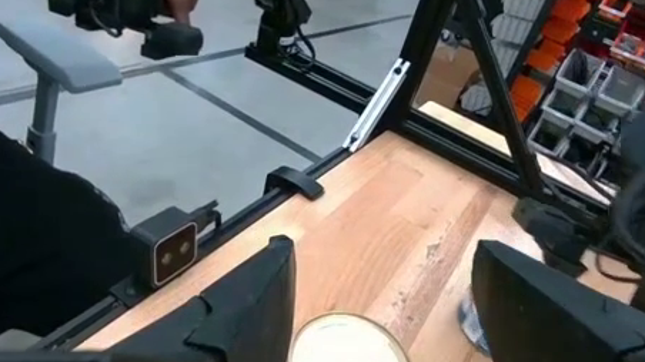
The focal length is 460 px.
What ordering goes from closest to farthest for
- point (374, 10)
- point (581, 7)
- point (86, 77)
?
point (86, 77)
point (581, 7)
point (374, 10)

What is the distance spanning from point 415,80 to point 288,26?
228mm

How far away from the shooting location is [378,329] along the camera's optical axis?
32.3 centimetres

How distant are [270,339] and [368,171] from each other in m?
0.500

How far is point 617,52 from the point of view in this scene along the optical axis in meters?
1.888

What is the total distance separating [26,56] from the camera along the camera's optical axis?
0.777 meters

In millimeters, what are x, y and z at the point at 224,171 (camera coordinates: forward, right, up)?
(1916, -401, 38)

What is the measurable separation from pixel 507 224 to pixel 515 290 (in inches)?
20.20

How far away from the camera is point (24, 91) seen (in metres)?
2.036

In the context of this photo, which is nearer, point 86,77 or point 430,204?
point 430,204

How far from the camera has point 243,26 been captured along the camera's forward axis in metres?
3.382

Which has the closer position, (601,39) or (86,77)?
(86,77)

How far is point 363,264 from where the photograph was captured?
0.438 metres

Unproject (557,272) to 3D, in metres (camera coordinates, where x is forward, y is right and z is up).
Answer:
(0.083, 0.043, -0.017)

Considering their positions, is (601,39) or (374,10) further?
(374,10)

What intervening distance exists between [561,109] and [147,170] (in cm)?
181.8

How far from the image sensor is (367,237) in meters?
0.471

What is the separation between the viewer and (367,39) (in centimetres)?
368.4

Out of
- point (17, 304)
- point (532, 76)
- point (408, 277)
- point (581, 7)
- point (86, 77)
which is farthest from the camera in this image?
point (532, 76)

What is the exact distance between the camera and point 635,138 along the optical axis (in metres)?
0.287

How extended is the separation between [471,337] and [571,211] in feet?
0.970

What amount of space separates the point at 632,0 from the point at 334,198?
78.72 inches

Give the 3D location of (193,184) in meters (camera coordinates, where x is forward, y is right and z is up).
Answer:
(1.804, -0.499, -0.014)
